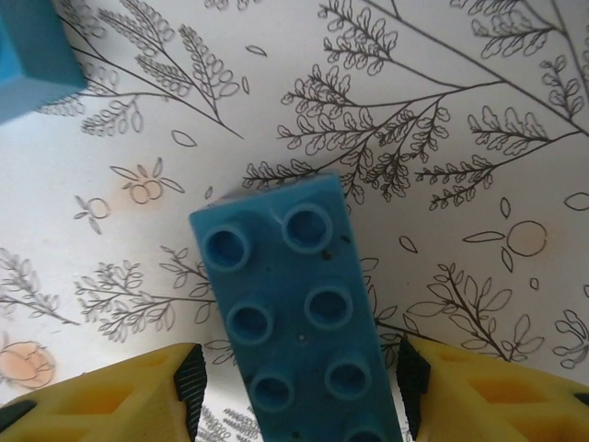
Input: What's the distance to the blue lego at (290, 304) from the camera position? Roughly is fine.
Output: roughly 0.07 m
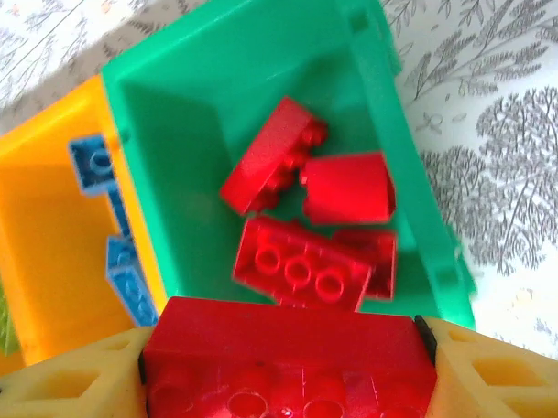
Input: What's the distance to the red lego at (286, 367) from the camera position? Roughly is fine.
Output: roughly 0.08 m
